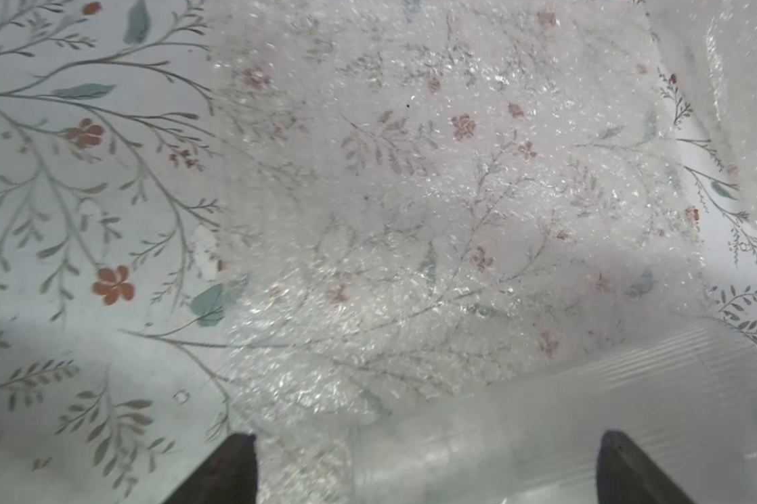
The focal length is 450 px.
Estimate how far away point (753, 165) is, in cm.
29.5
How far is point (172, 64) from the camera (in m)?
0.253
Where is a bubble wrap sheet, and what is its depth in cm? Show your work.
Pixel: (458, 178)
Opposite edges: (243, 281), (697, 275)
Span in pixels = √((697 − 243)² + (281 − 275)²) = 454 px
True span ≈ 27.9 cm
Distance from the camera = focal length × true span / span in pixels = 450 × 27.9 / 454 = 27.7 cm
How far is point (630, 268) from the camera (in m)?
0.290
